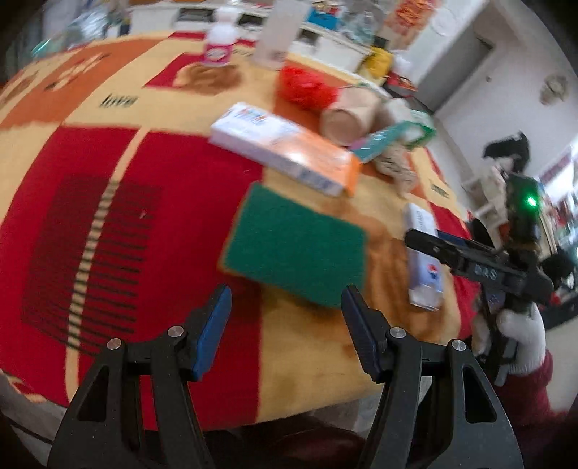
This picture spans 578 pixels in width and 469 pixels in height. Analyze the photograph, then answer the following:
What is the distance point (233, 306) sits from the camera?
14.0 centimetres

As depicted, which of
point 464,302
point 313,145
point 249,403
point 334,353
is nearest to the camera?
point 249,403

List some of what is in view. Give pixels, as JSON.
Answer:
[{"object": "white wall", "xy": [506, 83]}]

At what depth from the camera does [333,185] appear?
0.204 metres

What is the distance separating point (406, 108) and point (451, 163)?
2671 millimetres

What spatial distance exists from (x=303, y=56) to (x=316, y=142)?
40.1 centimetres

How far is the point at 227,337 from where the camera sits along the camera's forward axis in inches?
5.11

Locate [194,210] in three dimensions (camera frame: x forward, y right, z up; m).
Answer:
(0.160, -0.070, 0.019)

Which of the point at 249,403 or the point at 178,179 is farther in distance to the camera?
the point at 178,179

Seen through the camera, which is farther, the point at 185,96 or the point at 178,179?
the point at 185,96

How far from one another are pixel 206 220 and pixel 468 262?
0.696ft

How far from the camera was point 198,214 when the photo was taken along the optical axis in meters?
0.159

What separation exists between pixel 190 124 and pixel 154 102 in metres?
0.070

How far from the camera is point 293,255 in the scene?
0.458 ft

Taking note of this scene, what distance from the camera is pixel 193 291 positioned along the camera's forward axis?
0.441 feet

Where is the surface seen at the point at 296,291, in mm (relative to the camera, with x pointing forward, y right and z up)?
(131, 6, -33)

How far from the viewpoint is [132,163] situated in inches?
6.13

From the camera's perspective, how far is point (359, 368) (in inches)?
5.84
